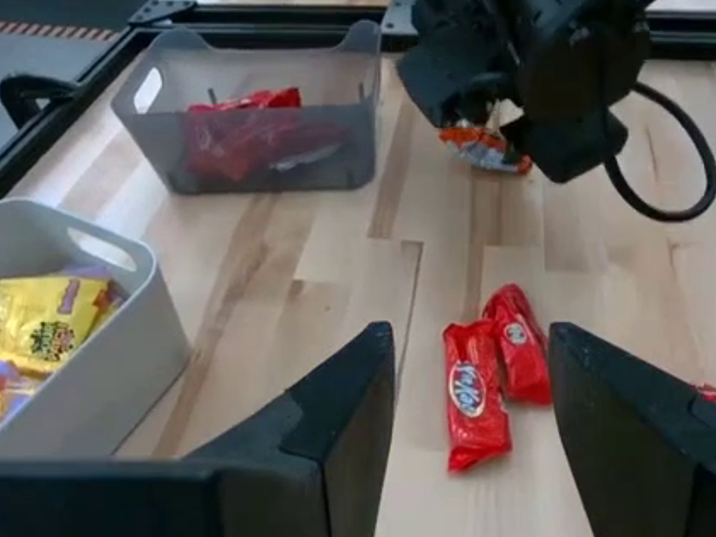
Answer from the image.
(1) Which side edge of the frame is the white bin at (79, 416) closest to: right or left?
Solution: left
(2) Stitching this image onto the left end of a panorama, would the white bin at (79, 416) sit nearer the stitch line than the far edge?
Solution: no
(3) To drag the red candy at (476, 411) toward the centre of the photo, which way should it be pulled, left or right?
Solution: left
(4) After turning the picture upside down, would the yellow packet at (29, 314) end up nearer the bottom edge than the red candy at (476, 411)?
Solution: yes
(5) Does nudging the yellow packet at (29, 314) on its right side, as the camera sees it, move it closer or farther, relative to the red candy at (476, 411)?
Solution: farther
